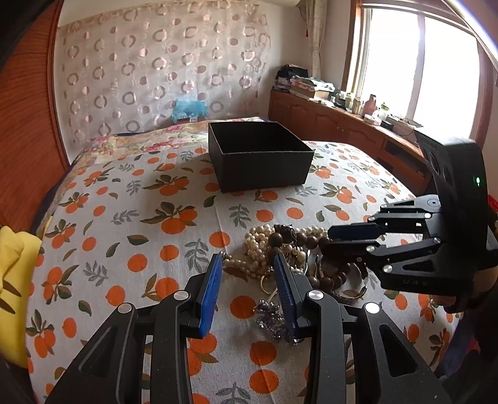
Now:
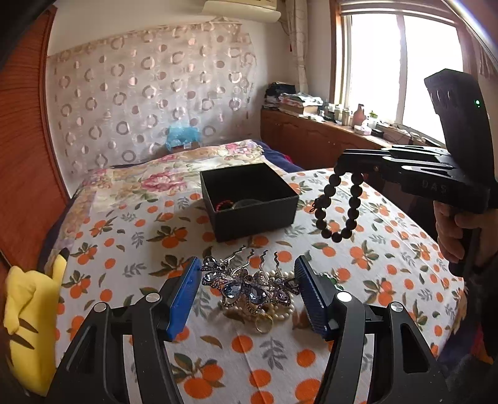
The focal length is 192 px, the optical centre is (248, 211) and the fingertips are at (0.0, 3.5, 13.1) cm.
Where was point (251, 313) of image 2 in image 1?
[256, 269]
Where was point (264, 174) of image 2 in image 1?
[276, 132]
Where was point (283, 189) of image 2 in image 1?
[296, 145]
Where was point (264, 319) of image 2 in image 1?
[270, 278]
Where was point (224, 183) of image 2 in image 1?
[234, 135]
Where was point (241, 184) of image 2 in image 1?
[250, 140]
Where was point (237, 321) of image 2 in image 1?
[239, 279]
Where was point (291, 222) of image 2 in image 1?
[303, 182]
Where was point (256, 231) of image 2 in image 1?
[265, 185]
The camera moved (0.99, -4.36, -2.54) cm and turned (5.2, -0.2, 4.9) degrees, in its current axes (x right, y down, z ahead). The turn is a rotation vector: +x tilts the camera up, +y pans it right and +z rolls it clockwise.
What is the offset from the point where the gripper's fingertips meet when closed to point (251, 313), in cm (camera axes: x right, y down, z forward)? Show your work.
In image 1: (256, 269)
Lens distortion: too large to triangulate
Depth by eye: about 18.2 cm
Right of the camera: about 0.2 cm
Down from the camera: about 10.7 cm
Offset = (right, down, depth) - fingertips = (0.2, 10.7, 18.2) - (0.0, 3.5, 13.1) = (0.2, 7.2, 5.1) cm
Would closing now pinch that exact spot? no
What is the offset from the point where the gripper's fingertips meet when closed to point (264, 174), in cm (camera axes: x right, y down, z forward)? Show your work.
In image 1: (276, 132)
Lens distortion: too large to triangulate
Depth by eye: about 36.5 cm
Right of the camera = (x - centre x) * depth / focal length = (264 - 248) * 36.5 / 192 = 3.0 cm
Down from the camera = (y - centre y) * depth / focal length = (174 - 211) * 36.5 / 192 = -7.0 cm
Offset = (right, down, depth) - fingertips = (3.0, -7.0, 36.5) - (0.0, 3.5, 13.1) = (3.0, -10.5, 23.4) cm
Would closing now pinch that exact spot? no
